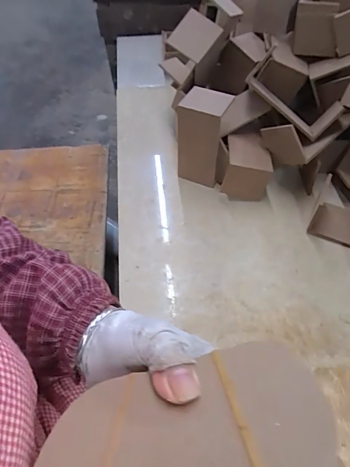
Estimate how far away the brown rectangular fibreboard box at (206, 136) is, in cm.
52.8
